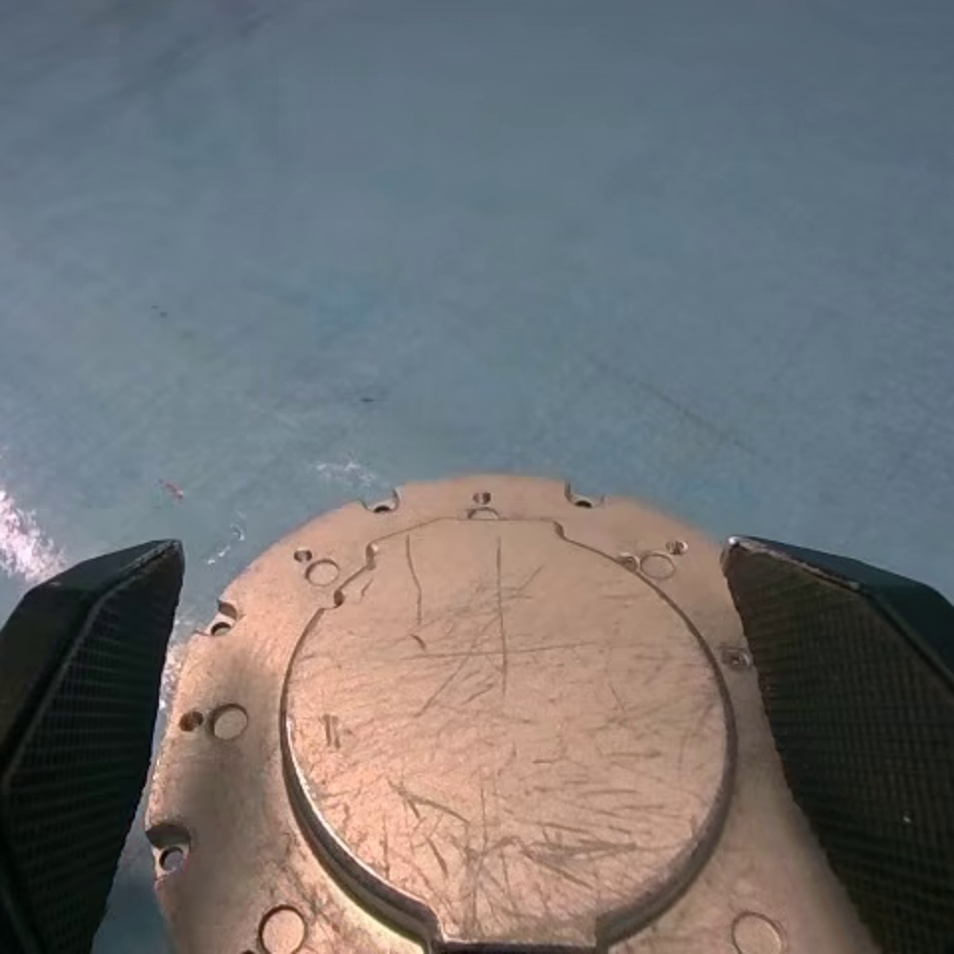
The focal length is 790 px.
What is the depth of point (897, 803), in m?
0.070
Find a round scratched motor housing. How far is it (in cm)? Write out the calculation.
Position in the image: (456, 734)
Opposite edges: (171, 714), (760, 714)
Span in pixels = 760 − 171 = 589 px
Real span ≈ 7.4 cm
Depth = focal length × real span ÷ span in pixels = 790 × 7.4 ÷ 589 = 9.9 cm
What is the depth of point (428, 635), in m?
0.103
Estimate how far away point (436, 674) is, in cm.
9.8
